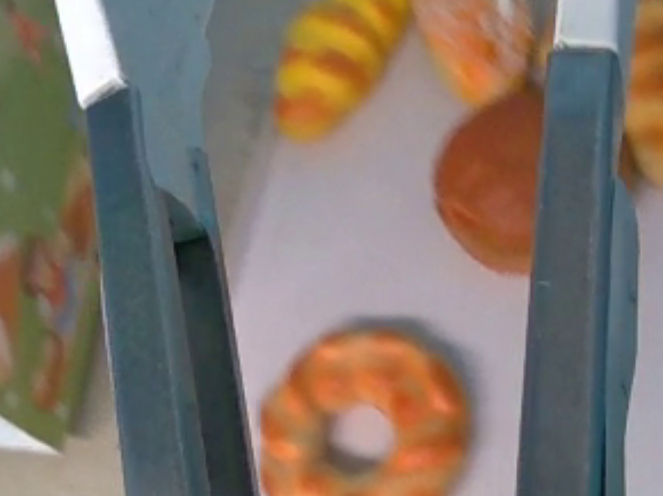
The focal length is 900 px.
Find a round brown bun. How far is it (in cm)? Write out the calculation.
Position in the image: (490, 177)
Edges: (479, 261), (492, 104)
Size in the image = √((492 - 479)² + (261 - 104)²) = 158 px
Actual size ≈ 7.8 cm
Depth = focal length × actual size / size in the image = 900 × 7.8 / 158 = 44.4 cm
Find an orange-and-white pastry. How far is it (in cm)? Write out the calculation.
Position in the image: (474, 12)
Edges: (423, 37), (531, 10)
Size in the image = √((531 - 423)² + (37 - 10)²) = 111 px
Actual size ≈ 5.8 cm
Depth = focal length × actual size / size in the image = 900 × 5.8 / 111 = 47.0 cm
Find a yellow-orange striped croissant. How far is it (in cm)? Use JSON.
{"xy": [344, 46], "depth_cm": 50.0}
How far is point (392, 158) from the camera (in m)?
0.499
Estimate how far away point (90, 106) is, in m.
0.101
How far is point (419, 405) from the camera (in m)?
0.412
